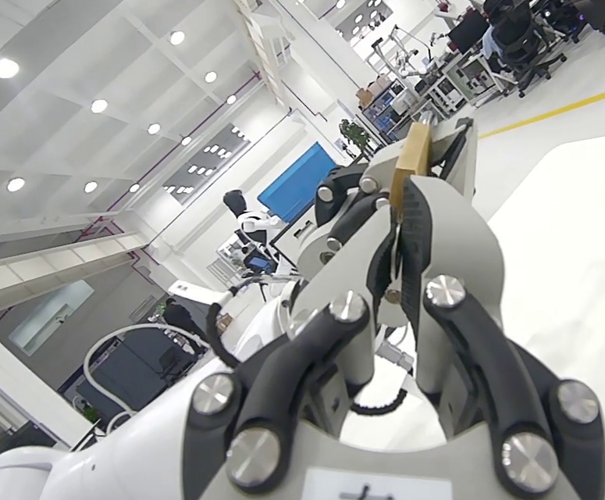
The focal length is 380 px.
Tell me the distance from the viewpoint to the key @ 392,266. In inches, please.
4.5
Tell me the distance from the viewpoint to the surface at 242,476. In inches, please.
2.4
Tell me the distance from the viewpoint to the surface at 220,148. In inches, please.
232.0
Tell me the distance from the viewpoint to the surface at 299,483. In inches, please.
2.4
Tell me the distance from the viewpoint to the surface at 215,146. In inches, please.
232.0
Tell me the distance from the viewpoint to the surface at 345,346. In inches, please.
3.3
